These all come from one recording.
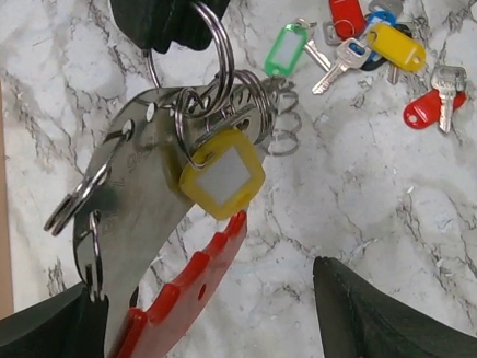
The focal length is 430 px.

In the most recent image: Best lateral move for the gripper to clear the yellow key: left.
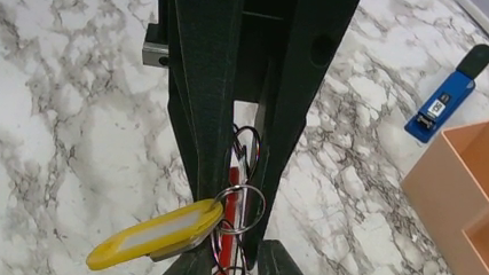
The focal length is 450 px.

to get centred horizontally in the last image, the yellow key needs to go right.
